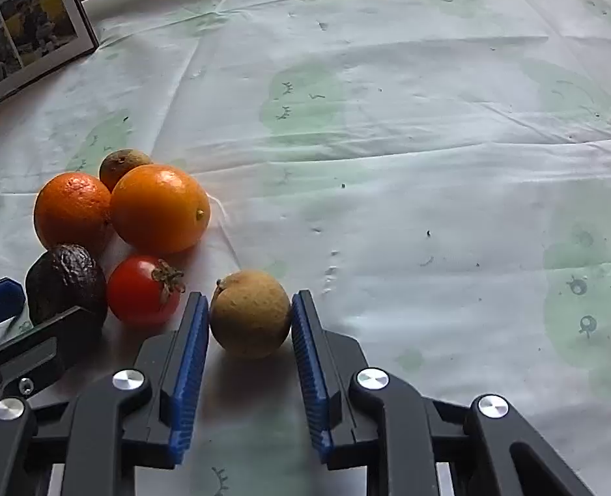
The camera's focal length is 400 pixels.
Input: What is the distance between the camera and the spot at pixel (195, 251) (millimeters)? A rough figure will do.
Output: 159 millimetres.
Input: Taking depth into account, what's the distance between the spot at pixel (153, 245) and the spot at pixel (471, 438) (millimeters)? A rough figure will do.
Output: 127 millimetres.
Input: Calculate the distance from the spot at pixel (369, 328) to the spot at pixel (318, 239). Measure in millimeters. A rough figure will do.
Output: 41 millimetres.
